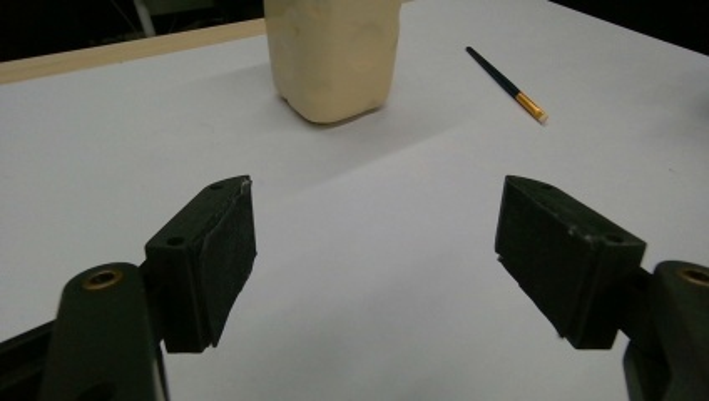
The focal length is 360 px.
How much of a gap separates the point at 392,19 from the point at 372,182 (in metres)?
0.12

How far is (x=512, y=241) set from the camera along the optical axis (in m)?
0.10

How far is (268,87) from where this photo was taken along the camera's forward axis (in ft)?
1.09

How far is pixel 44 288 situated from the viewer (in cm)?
18.1

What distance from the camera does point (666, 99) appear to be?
1.200ft

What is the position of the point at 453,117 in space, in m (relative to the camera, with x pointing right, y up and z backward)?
(0.088, 0.071, -0.315)

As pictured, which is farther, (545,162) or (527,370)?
(545,162)

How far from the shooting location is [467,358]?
0.17m

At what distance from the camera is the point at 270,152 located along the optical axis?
26.7cm

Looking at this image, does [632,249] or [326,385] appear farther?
[326,385]

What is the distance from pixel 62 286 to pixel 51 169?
103 mm

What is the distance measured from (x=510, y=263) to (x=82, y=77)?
394 millimetres

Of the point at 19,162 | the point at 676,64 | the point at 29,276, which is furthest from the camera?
the point at 676,64

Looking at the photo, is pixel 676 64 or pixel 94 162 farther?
pixel 676 64

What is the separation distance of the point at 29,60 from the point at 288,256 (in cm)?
41.1

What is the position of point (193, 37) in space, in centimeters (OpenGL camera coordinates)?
(-20.0, 20.3, -45.1)

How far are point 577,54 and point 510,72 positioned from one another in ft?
0.38

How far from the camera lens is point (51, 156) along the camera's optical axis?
25.2cm

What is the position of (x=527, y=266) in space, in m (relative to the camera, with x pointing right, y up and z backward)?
(0.046, -0.018, -0.095)

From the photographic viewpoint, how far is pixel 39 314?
0.563ft

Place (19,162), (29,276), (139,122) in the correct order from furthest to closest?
1. (139,122)
2. (19,162)
3. (29,276)

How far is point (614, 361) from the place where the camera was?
0.563 ft

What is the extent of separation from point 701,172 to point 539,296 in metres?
0.30
